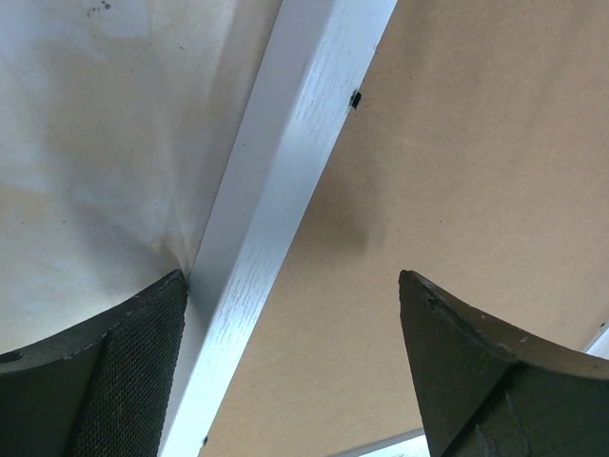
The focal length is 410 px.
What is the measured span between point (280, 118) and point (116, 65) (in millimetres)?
44

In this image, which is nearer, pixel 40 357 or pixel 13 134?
pixel 40 357

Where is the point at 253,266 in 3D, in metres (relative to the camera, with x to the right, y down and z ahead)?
(-0.016, 0.012, 0.128)

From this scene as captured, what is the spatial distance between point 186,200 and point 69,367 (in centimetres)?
7.4

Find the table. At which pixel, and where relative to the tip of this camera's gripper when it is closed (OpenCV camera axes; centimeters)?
(28, 143), offset (-6.7, -4.1, -4.6)

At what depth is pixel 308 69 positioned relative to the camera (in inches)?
4.09

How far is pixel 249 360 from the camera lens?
0.175 m

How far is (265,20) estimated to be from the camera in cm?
11.4

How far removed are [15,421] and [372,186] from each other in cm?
12.9

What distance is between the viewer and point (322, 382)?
8.43 inches

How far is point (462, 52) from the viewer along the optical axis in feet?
0.474

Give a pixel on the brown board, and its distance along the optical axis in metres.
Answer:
(503, 143), 0.182 metres

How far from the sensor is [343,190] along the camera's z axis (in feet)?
0.497

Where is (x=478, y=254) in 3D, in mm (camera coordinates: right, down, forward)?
(92, 14, 221)

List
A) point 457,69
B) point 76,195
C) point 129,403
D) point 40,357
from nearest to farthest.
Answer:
point 40,357 < point 129,403 < point 76,195 < point 457,69

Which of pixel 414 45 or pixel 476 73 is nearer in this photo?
pixel 414 45

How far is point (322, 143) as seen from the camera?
11.6 centimetres

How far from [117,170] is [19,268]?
0.042 metres

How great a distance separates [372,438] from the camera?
28.5 cm
